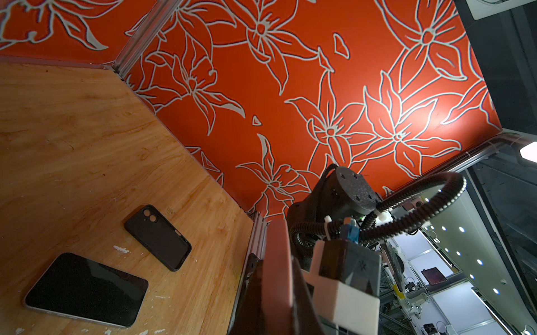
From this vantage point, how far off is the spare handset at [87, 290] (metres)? 0.295 metres
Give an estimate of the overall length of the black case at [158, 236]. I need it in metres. 0.152 metres
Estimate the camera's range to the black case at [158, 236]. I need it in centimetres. 43.3 centimetres
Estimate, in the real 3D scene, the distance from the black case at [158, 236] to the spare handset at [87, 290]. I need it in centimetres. 14.3 centimetres
